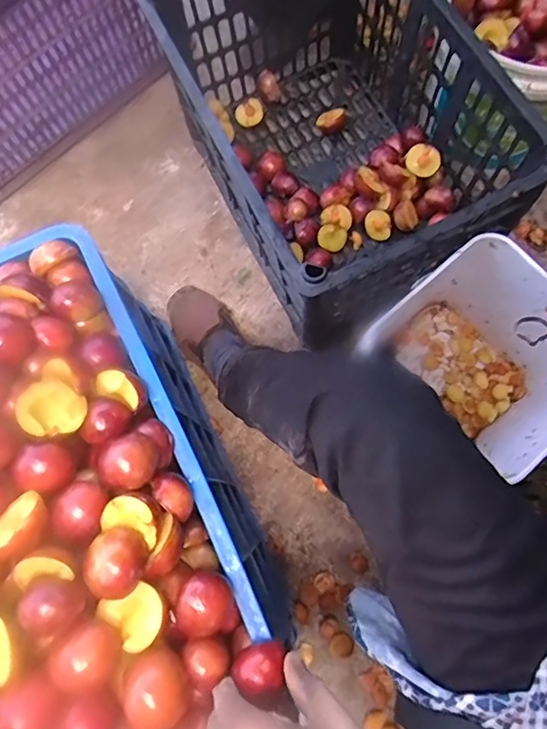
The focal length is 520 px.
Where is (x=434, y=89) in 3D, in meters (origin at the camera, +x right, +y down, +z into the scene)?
(0.235, -0.402, 0.728)

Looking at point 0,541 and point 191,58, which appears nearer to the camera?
point 0,541

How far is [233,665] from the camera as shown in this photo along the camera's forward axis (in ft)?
1.468

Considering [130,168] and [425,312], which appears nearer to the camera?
[425,312]

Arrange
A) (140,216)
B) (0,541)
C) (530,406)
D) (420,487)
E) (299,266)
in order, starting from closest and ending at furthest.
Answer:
(420,487)
(0,541)
(299,266)
(530,406)
(140,216)

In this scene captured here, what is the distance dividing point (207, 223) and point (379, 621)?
657 millimetres

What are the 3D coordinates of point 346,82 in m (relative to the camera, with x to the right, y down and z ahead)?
(0.134, -0.515, 0.910)

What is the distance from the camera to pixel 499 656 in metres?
0.368

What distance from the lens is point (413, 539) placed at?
362mm

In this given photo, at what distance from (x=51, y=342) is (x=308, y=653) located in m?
0.545

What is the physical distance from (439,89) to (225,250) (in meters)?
0.413

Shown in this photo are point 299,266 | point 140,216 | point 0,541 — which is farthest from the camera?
point 140,216

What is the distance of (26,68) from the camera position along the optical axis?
77.1cm

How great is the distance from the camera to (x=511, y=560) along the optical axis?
38.3 centimetres

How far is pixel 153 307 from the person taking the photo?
86.4 centimetres

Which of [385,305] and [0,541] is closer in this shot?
[0,541]

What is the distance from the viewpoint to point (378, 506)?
1.207 feet

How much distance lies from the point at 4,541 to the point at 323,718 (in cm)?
26.6

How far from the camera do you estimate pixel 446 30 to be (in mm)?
620

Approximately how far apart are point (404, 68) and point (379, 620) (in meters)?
0.741

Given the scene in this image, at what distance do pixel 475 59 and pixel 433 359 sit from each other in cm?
41.9

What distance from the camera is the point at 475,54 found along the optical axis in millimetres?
606

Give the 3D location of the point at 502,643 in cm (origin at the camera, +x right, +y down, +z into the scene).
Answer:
(15.4, 18.6, 36.8)
